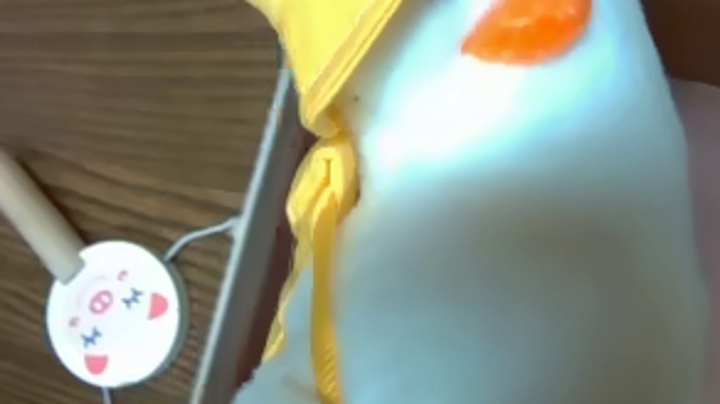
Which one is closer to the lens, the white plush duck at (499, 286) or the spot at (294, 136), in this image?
white plush duck at (499, 286)

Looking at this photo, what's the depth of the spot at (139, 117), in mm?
303

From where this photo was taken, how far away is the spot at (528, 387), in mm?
81

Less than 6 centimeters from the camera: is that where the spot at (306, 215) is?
No

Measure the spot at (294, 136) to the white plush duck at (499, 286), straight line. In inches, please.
4.0

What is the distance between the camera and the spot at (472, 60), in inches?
3.6

